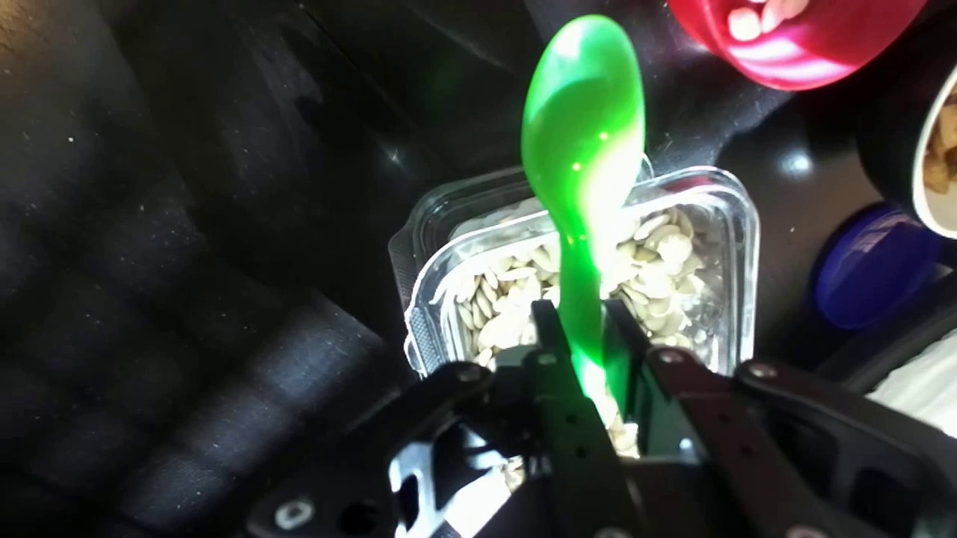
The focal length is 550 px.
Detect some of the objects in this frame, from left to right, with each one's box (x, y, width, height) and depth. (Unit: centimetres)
clear plastic container: [390, 166, 370, 210]; 25.2 cm
white object: [656, 232, 36, 35]; 23.2 cm
red bowl: [668, 0, 258, 90]; 24.2 cm
white object: [727, 7, 35, 35]; 24.8 cm
blue plastic lid: [816, 205, 125, 125]; 35.5 cm
black and white cup: [856, 17, 101, 221]; 24.3 cm

